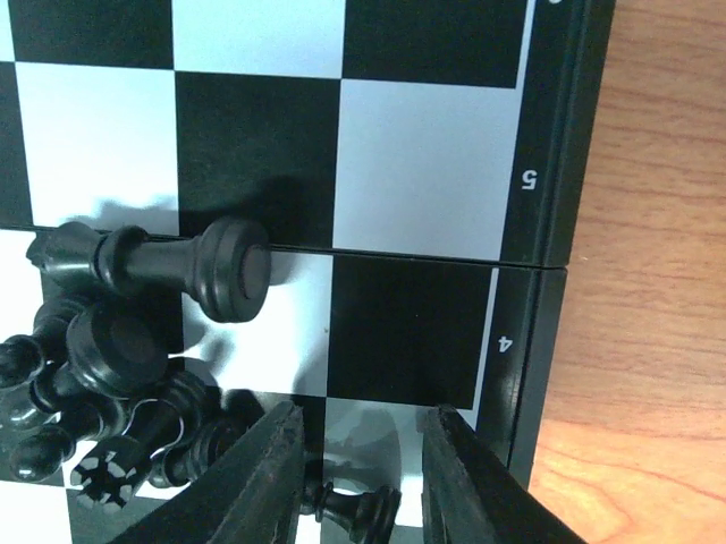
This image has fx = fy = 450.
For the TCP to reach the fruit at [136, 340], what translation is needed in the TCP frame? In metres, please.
Not visible.
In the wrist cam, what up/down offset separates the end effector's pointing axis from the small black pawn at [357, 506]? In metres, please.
0.017 meters down.
